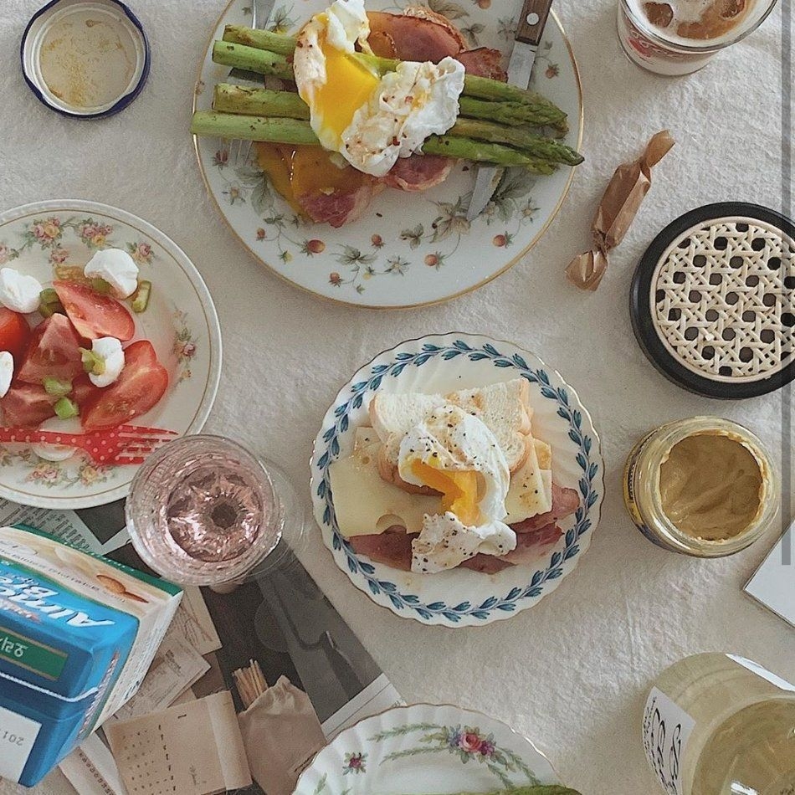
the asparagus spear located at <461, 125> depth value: 732 mm
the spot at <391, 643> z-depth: 752 mm
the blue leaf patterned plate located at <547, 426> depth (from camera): 736 mm
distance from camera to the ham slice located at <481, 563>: 725 mm
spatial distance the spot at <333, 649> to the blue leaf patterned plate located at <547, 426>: 177 mm
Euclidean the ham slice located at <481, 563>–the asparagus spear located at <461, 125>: 244 mm
